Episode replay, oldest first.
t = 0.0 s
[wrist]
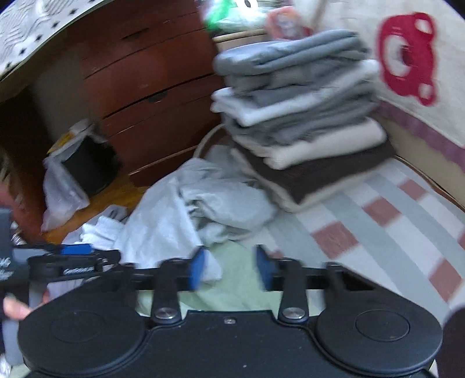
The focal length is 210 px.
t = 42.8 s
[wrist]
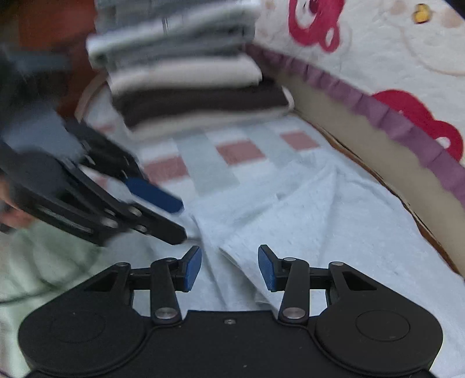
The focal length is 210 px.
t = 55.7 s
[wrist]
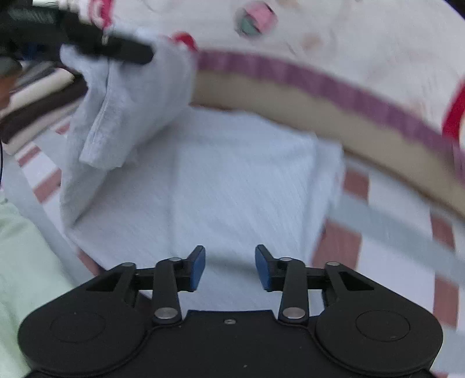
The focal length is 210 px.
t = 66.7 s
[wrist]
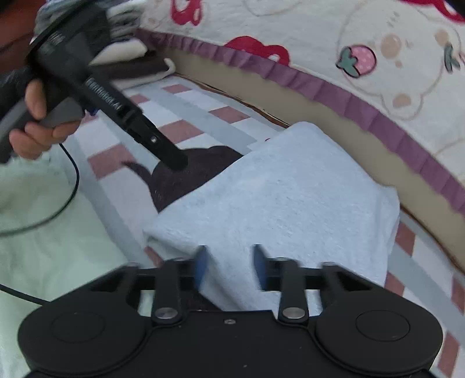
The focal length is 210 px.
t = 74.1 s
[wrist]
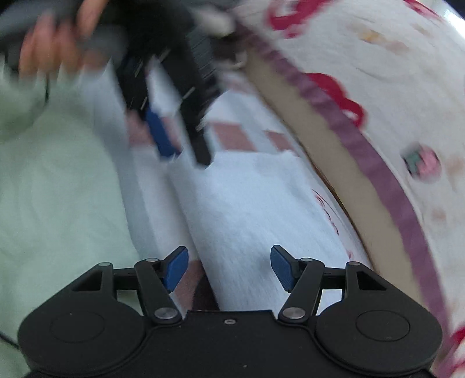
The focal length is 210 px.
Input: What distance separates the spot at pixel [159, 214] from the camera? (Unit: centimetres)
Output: 18.6 cm
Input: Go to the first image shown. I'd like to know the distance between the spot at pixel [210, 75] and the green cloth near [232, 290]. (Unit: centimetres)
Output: 55.2 cm
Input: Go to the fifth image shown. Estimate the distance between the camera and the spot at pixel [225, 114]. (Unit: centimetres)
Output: 35.3 cm
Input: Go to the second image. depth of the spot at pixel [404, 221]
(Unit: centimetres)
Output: 22.7 cm
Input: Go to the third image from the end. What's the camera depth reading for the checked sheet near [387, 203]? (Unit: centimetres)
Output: 26.3 cm
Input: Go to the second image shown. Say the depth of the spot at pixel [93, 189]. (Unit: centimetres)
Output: 10.9 cm
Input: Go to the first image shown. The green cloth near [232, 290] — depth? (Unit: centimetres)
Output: 31.9 cm
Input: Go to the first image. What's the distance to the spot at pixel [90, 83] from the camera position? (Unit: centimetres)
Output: 44.5 cm
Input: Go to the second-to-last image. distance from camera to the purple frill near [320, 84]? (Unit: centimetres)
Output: 33.5 cm
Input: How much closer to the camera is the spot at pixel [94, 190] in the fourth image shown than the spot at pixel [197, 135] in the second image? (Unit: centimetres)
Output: 13.8 cm
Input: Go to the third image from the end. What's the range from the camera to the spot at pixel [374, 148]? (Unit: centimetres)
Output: 30.0 cm
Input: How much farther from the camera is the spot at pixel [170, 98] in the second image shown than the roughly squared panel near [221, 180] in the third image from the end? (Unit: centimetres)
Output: 8.3 cm
